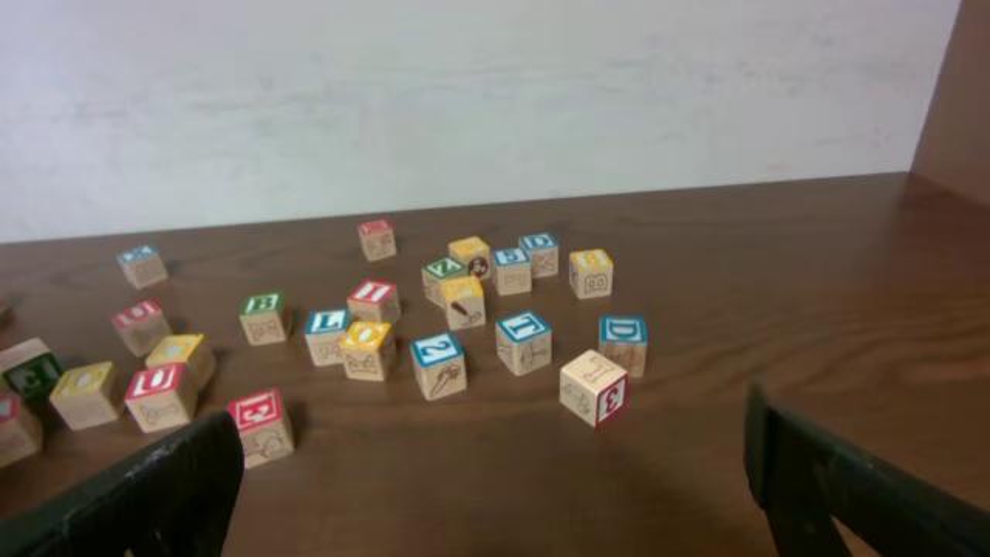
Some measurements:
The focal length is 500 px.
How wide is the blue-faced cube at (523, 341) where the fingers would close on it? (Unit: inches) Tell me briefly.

The blue-faced cube at (523, 341) has a width of 1.6 inches.

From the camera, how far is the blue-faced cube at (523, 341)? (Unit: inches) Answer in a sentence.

The picture puts the blue-faced cube at (523, 341) at a depth of 13.4 inches.

